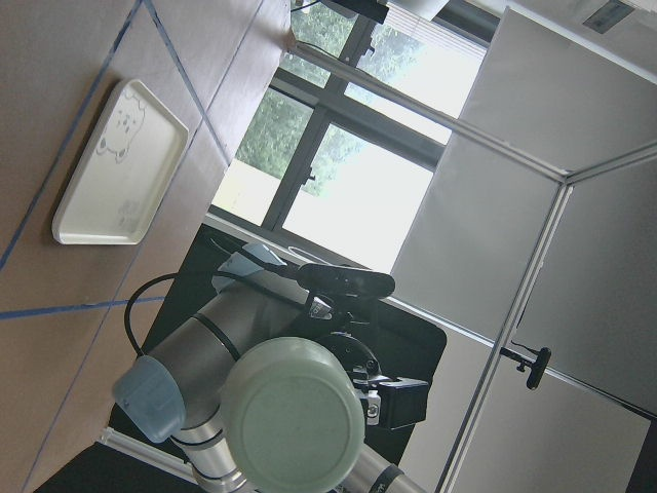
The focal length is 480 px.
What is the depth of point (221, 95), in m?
0.97
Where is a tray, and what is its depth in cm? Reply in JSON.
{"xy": [138, 141], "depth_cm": 68.8}
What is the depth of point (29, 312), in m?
0.61
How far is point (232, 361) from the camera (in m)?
0.45
